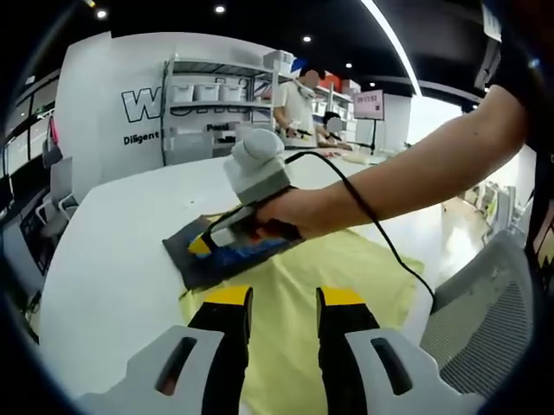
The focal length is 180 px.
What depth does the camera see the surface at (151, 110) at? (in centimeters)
174.5 cm, roughly.
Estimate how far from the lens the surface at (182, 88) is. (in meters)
That's 1.526 m.
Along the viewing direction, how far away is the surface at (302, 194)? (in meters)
Estimated at 0.204 m.
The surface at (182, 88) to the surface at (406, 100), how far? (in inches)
I'd say 225.4 in.
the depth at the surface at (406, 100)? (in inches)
Maybe 152.7 in.
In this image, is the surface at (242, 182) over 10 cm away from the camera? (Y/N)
Y
